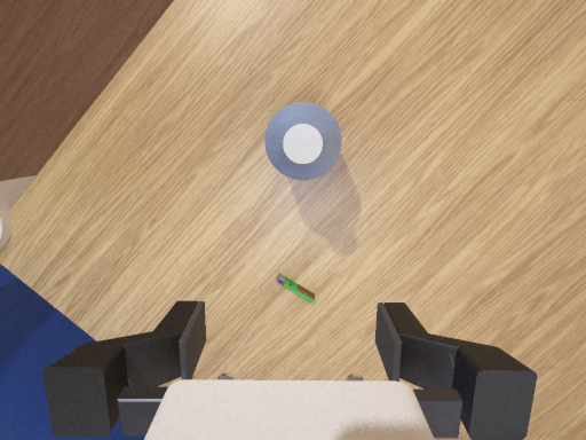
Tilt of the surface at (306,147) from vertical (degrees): 90
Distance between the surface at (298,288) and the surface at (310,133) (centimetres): 27.3
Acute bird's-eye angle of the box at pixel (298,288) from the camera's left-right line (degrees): 32
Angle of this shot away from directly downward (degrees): 12
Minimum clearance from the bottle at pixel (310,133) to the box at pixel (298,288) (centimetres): 14.2
